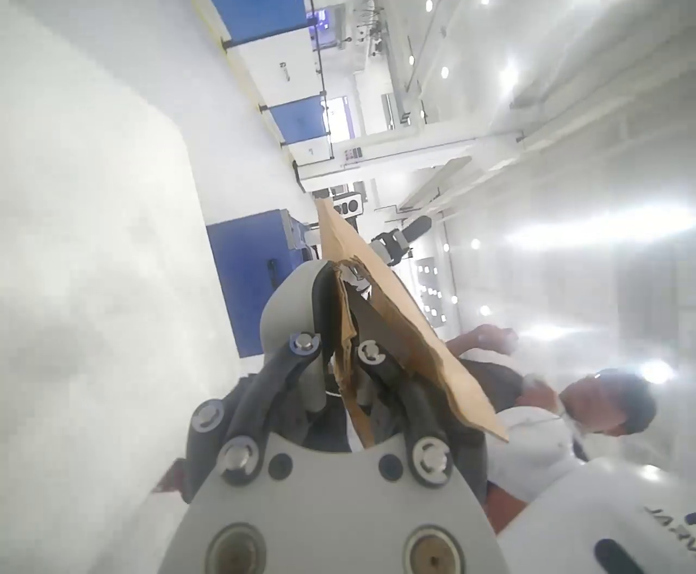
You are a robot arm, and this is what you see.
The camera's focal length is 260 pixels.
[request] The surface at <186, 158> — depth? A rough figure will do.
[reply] 2ft
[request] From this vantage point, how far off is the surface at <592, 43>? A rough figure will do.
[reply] 11ft
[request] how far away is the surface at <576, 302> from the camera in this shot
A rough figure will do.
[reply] 15ft
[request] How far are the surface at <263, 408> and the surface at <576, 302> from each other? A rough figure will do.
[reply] 20ft
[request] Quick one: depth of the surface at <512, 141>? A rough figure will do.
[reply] 17ft
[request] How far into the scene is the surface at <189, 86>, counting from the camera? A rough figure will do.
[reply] 7ft
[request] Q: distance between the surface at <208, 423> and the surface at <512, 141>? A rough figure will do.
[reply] 23ft
